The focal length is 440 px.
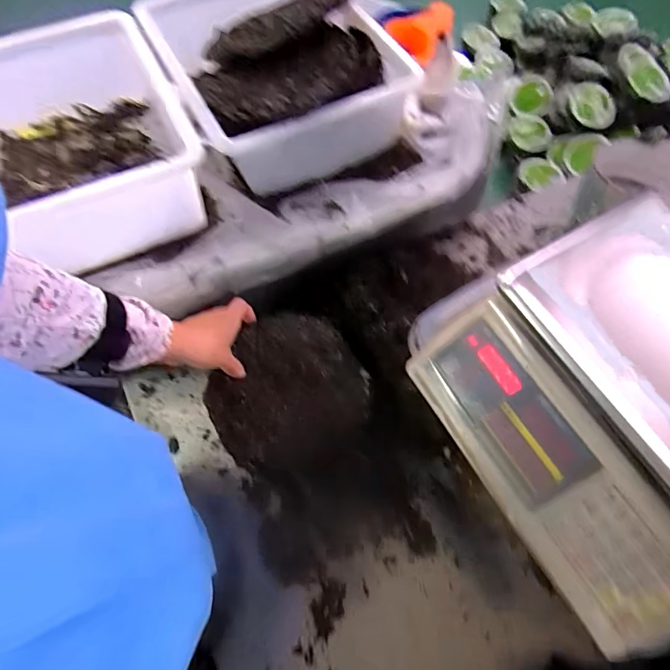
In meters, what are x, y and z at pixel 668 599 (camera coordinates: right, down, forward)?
(0.273, 0.217, 0.325)

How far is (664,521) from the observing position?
0.341 meters

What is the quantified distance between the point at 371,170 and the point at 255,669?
2.219 ft

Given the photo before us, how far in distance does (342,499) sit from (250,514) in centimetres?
12.8

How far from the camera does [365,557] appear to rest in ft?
1.862

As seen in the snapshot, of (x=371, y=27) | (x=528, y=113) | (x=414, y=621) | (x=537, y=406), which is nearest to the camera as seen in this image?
(x=537, y=406)

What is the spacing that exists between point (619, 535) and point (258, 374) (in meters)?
0.443

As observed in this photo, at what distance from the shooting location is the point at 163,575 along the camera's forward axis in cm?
27.1

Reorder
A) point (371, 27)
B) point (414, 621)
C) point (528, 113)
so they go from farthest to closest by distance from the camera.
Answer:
point (528, 113)
point (371, 27)
point (414, 621)

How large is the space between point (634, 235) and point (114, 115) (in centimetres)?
74.2

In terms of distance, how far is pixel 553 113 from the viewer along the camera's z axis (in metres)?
1.704

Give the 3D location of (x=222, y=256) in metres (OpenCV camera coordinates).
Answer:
(-0.143, -0.099, 0.601)

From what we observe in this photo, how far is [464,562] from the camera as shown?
55.9 centimetres

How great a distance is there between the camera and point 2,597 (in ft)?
0.618

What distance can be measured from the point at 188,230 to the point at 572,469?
524 mm

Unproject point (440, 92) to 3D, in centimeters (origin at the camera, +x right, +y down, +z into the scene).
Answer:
(17.2, -38.6, 72.5)

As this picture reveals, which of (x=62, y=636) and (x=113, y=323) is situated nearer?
(x=62, y=636)

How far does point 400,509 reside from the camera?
0.588 m

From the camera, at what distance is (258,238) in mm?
600

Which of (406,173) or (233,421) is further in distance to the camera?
(406,173)

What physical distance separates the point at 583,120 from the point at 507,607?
1.798 metres

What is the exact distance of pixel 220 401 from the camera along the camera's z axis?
58.3cm
